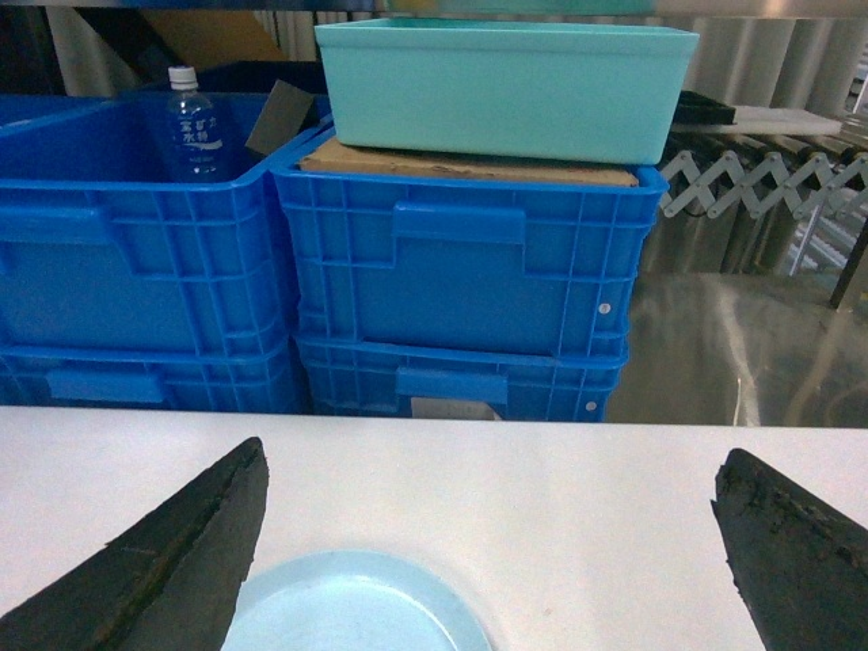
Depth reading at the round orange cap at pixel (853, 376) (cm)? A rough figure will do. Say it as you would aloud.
can't see any round orange cap
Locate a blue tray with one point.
(356, 605)
